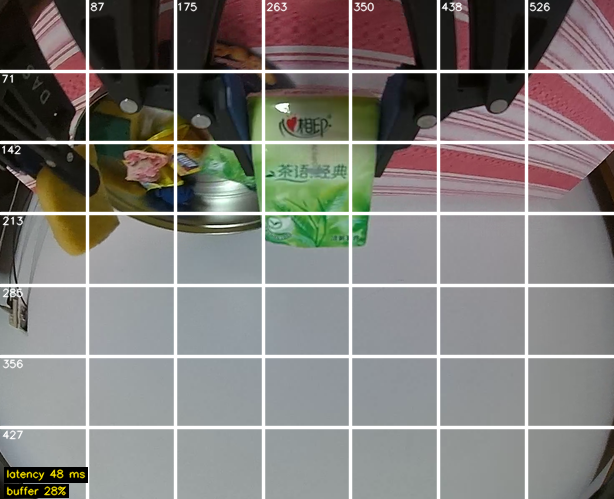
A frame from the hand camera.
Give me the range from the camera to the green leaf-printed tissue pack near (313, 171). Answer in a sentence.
The depth is 3.9 in.
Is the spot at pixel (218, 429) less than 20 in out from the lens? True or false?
true
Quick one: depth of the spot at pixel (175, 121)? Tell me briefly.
Roughly 8.6 in from the viewpoint.
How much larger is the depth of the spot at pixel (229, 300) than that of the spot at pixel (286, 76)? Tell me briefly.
Just about 6.8 in.
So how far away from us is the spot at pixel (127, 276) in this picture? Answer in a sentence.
It's 14.5 in away.
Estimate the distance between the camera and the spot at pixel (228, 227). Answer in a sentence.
I'd say 13.3 in.
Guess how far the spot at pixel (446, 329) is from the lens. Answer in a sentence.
The camera is 12.8 in from the spot at pixel (446, 329).
